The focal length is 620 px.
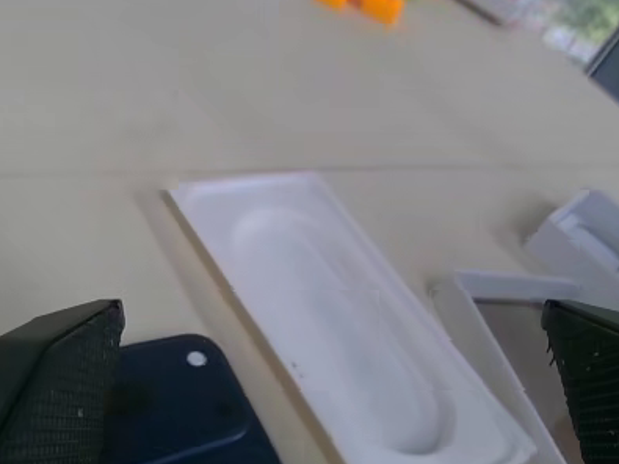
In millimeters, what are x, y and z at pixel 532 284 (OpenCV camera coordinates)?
(116, 28, 327)

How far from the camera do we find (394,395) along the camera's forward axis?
237 millimetres

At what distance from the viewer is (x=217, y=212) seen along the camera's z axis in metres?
0.273

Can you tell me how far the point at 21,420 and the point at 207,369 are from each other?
0.475 ft

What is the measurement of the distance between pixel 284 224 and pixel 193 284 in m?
0.063

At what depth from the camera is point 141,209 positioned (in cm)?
25.6

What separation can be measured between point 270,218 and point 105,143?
8.2 cm

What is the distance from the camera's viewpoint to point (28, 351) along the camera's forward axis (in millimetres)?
71

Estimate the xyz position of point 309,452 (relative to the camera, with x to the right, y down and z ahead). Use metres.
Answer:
(0.000, 0.074, 0.204)

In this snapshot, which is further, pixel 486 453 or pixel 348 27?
pixel 348 27

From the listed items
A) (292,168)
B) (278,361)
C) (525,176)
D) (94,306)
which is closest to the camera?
(94,306)

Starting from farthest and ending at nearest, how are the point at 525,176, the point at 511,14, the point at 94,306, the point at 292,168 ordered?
1. the point at 511,14
2. the point at 525,176
3. the point at 292,168
4. the point at 94,306

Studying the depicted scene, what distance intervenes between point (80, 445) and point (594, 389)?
0.073 metres

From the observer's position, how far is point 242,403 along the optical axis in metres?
0.201

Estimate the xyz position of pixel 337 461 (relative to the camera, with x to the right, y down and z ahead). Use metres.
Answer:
(0.009, 0.078, 0.206)

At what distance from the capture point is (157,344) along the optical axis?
0.667ft

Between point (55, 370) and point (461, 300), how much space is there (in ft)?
0.776

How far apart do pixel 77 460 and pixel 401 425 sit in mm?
168

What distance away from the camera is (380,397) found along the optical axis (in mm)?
233

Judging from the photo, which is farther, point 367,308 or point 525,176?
point 525,176

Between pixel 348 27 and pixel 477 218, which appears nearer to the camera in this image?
pixel 477 218

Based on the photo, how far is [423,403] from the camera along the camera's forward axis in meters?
0.240

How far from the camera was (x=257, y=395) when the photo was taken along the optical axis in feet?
0.695
